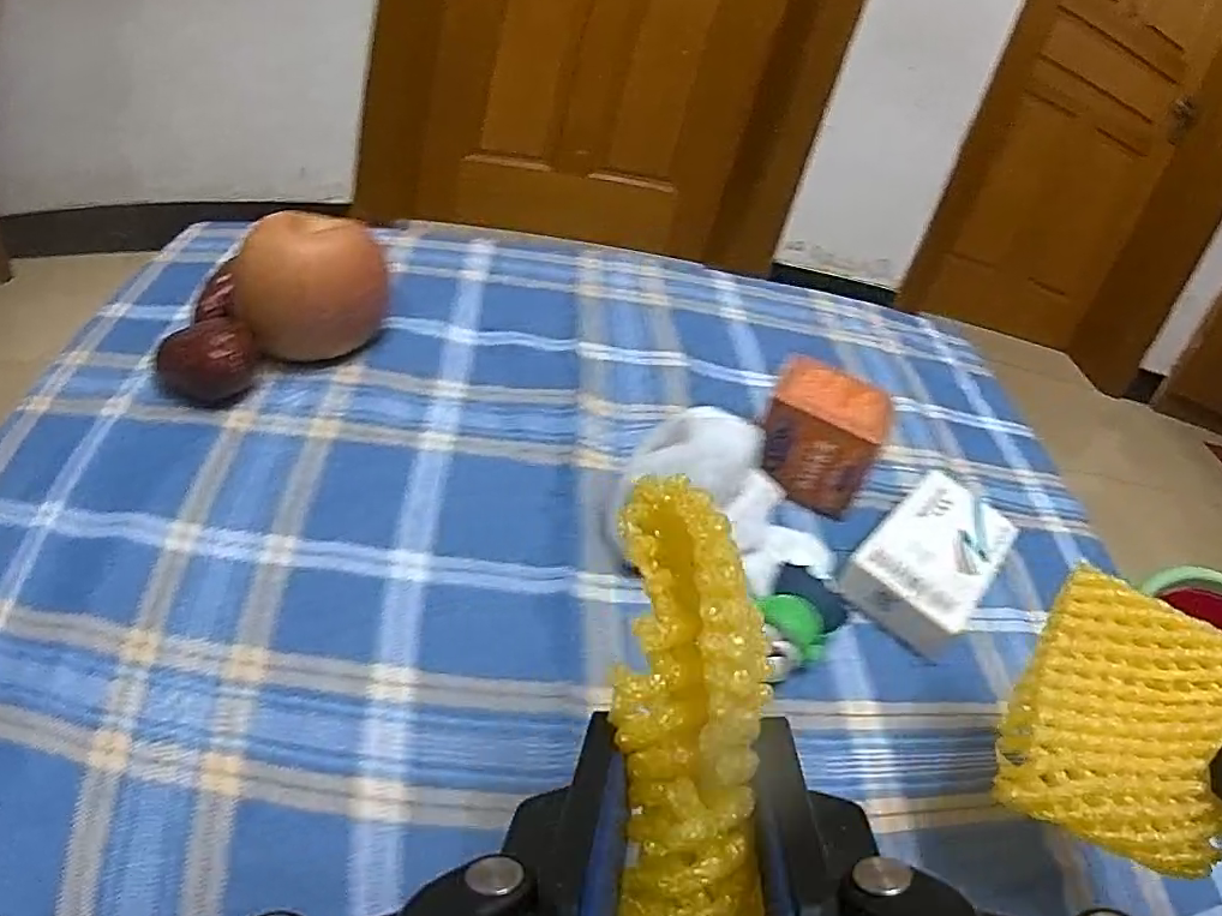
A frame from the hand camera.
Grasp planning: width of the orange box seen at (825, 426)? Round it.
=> 5 centimetres
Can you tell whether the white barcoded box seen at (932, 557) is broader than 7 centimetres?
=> no
